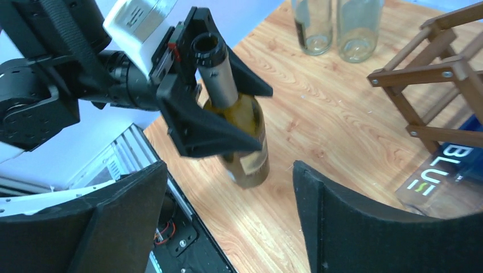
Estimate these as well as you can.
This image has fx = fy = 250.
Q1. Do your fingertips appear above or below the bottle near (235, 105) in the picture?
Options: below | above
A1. below

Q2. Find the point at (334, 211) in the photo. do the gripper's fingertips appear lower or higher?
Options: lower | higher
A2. higher

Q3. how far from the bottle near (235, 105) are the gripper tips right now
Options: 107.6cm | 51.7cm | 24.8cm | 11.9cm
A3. 11.9cm

